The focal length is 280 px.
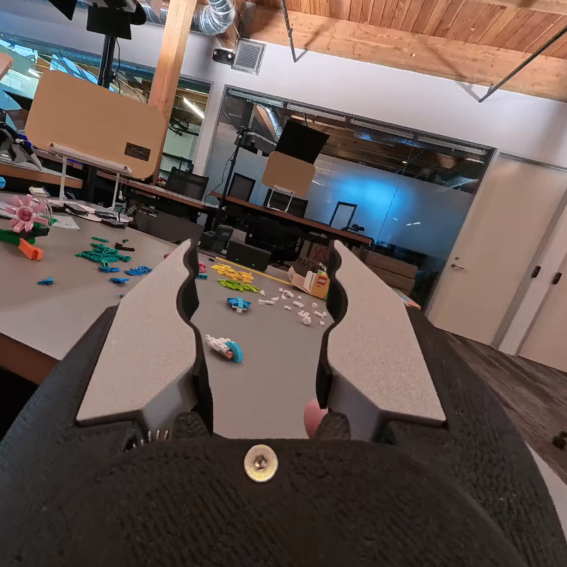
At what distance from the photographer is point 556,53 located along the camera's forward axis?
128.21 inches

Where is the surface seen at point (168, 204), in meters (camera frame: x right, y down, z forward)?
(-0.925, -0.633, 2.160)

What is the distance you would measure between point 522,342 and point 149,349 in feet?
16.806

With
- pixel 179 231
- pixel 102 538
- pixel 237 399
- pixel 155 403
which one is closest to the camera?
pixel 102 538

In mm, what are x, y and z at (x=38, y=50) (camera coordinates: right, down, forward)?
(-4200, -3985, 4306)

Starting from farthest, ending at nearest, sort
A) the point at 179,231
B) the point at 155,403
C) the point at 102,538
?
the point at 179,231
the point at 155,403
the point at 102,538

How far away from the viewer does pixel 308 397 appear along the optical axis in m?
0.305

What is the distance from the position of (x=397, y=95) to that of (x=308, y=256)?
2425mm

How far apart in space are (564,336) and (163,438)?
17.486 feet

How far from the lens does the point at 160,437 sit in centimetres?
6.8

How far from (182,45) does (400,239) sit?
3525 mm

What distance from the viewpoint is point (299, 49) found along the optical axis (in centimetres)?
369.8

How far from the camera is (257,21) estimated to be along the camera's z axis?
11.870 feet

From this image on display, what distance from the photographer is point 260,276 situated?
762 millimetres

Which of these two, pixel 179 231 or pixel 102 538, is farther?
pixel 179 231

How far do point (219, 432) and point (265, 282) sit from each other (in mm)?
507

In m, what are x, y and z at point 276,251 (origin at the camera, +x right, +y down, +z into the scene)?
(-0.078, -0.302, 2.618)

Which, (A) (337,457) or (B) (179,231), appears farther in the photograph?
(B) (179,231)

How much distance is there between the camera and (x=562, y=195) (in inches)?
145.68

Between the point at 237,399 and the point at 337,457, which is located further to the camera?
the point at 237,399

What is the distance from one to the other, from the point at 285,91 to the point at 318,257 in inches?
94.32

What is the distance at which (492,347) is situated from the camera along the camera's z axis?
4154mm

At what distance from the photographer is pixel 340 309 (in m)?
0.099
